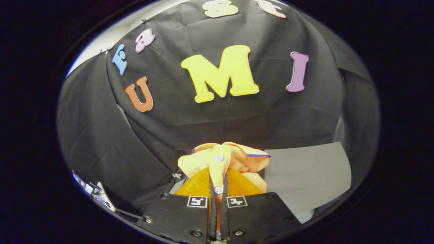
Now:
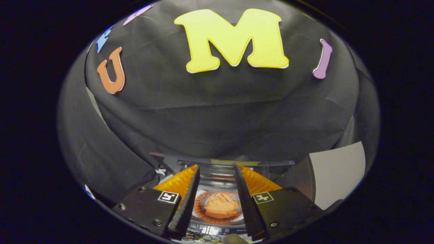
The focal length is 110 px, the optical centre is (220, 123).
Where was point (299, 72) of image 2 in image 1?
[273, 91]
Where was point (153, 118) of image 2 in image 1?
[175, 130]
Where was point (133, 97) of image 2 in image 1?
[159, 115]
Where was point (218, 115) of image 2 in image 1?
[219, 127]
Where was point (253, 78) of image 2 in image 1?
[237, 102]
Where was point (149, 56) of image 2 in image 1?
[168, 90]
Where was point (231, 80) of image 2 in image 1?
[223, 105]
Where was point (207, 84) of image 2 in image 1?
[209, 109]
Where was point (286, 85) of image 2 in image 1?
[263, 104]
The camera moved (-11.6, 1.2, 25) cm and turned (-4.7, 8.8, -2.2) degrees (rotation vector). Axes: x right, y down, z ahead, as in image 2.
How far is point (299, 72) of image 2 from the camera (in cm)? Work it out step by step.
Same point in image 1: (273, 91)
Lens distortion: too large to triangulate
Depth by eye ≈ 32.7 cm
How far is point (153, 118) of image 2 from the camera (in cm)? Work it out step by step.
Same point in image 1: (175, 130)
Lens distortion: too large to triangulate
Depth by eye ≈ 54.9 cm
